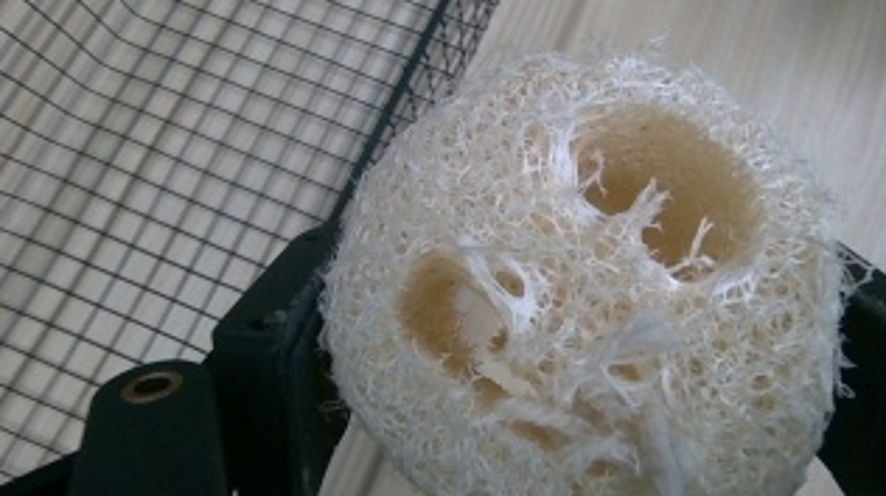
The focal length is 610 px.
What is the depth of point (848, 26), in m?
0.280
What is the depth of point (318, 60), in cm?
26.6
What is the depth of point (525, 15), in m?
0.275
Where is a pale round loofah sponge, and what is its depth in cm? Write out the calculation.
Location: (584, 298)
Opposite edges: (343, 239), (836, 358)
Size in pixels = √((836 - 343)² + (358 - 239)²) = 507 px
True size ≈ 5.7 cm
Distance from the camera = focal length × true size / size in pixels = 610 × 5.7 / 507 = 6.9 cm
